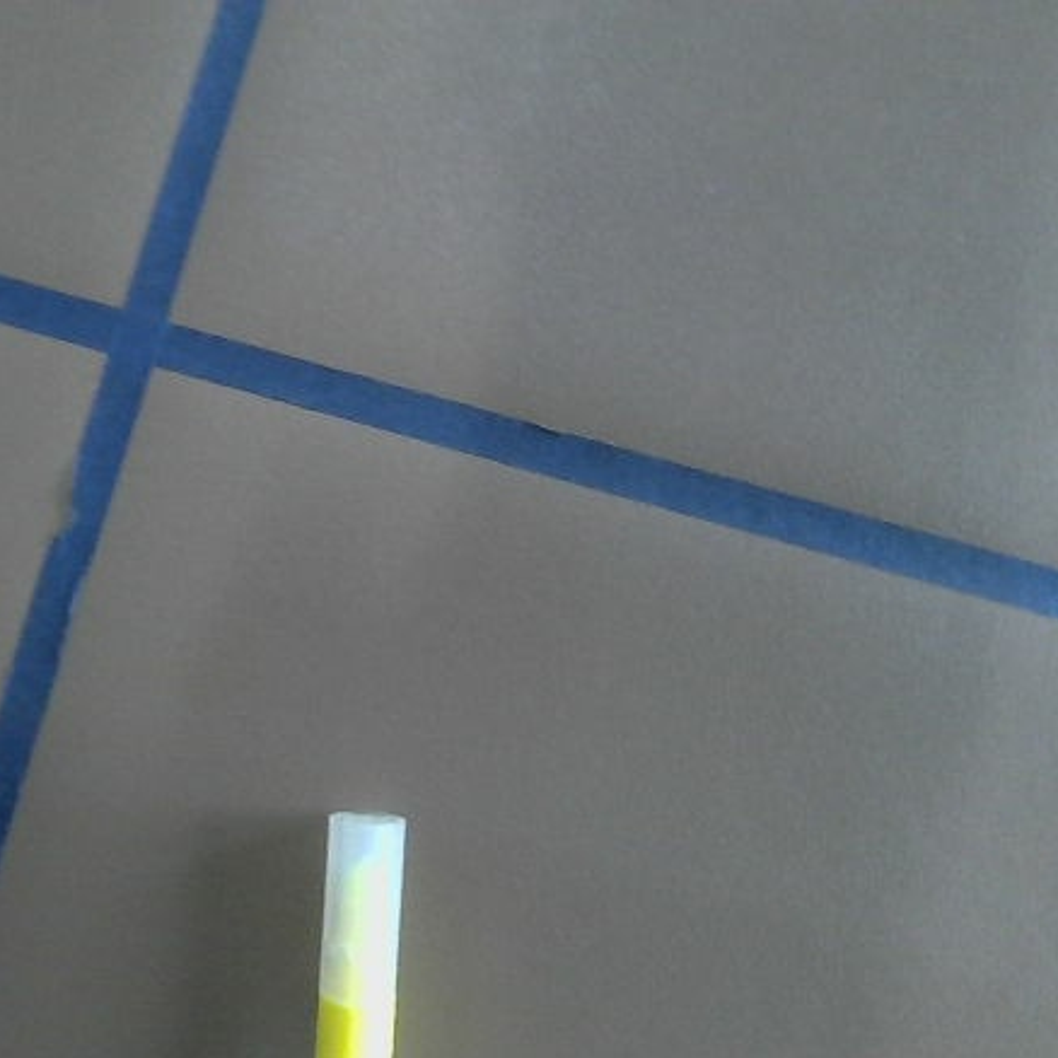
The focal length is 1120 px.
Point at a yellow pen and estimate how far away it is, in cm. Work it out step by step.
Location: (363, 892)
Edge pixels: (321, 984), (395, 989)
Apparent span = sqrt((395 - 321)^2 + (989 - 984)^2) = 74 px
Real span ≈ 1.5 cm
Depth = focal length * real span / apparent span = 1120 * 1.5 / 74 = 22.7 cm
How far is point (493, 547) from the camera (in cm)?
23.7
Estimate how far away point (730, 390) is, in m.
0.239
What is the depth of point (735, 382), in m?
0.239
